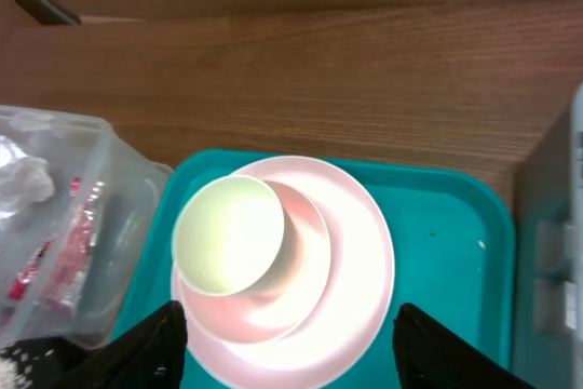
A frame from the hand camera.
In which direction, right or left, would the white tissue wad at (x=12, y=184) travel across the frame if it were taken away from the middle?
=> left
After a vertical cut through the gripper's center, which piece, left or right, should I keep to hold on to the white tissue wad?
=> left
